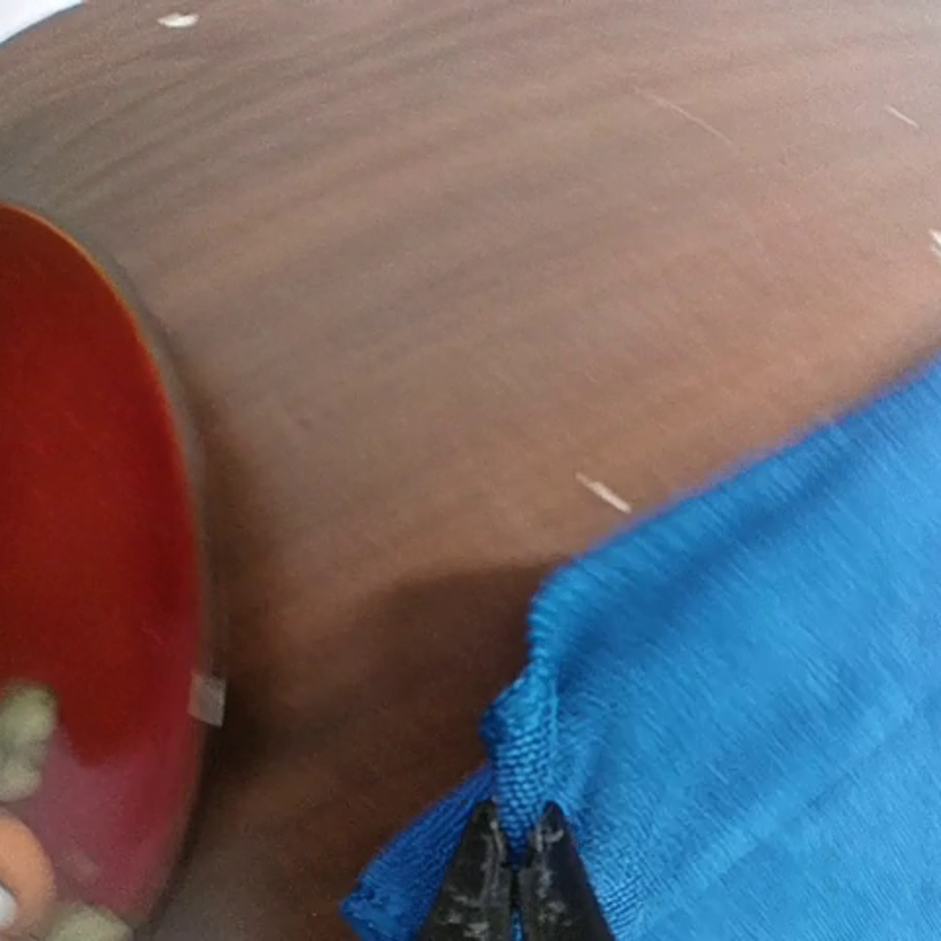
[request] Do you need to move left to be aligned with the red flowered bowl near (44, 591)? True or false?
[reply] True
[request] If we only count the gripper's forward direction, how far is the red flowered bowl near (44, 591) from the fingertips? Tell me briefly.
[reply] Roughly 12 millimetres ahead of the tips.
[request] wrist view, how much up or down to line the jaws with the red flowered bowl near (44, 591)? Tell me briefly.
[reply] Around 34 millimetres up, I think.
